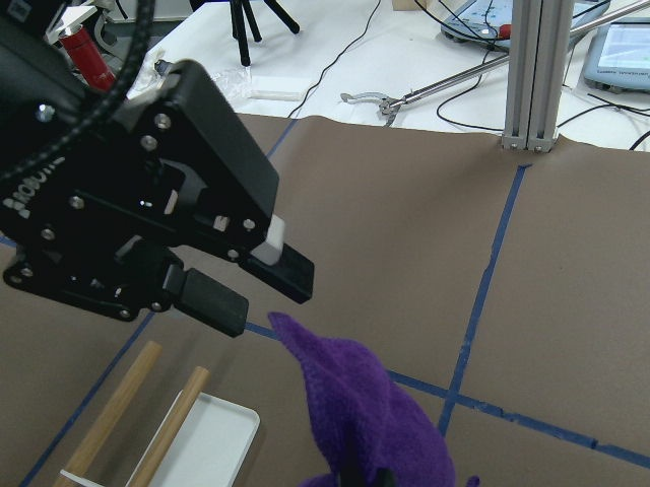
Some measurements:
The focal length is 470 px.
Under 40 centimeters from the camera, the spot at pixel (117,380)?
No
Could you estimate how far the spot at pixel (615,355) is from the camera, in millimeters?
458
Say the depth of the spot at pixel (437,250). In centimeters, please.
59.1
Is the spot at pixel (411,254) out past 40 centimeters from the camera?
Yes
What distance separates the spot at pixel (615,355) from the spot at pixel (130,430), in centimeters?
51.9
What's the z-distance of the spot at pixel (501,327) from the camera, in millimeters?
505
